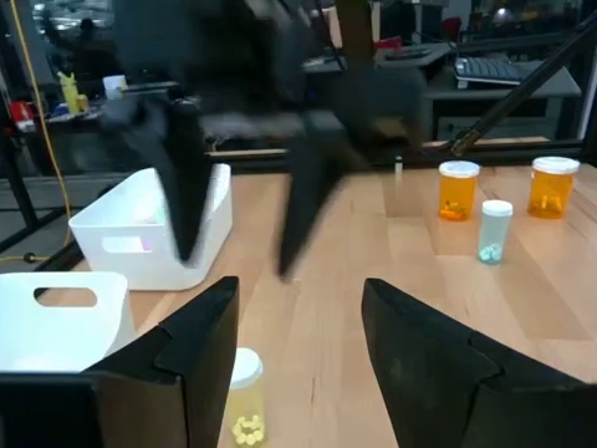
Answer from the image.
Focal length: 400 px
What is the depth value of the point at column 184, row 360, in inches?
2.4 in
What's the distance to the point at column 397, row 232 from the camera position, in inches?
20.6 in
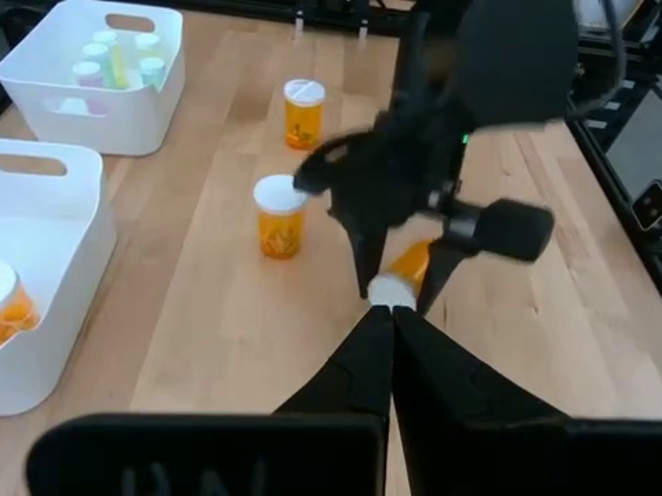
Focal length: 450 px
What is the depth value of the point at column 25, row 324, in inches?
12.2 in
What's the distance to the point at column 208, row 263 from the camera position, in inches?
15.8 in
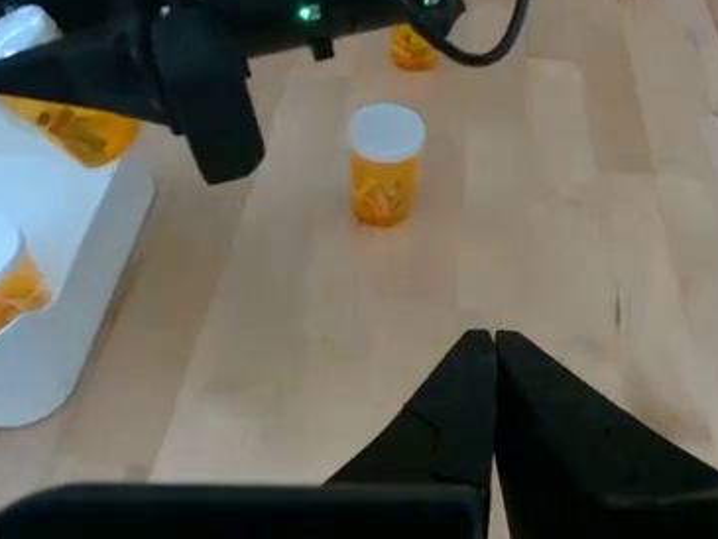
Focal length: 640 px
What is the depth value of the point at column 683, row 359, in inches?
13.9 in
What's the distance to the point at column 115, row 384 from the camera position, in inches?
13.4 in
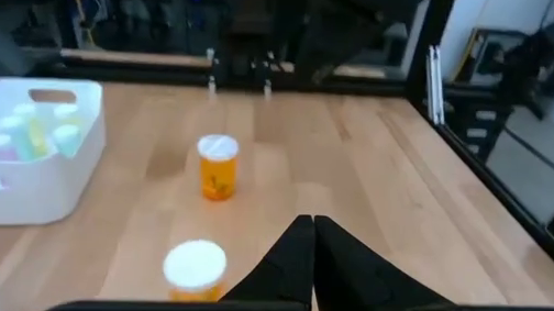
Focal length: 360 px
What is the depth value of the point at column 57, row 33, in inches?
75.7 in
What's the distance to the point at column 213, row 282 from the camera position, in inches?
9.8 in
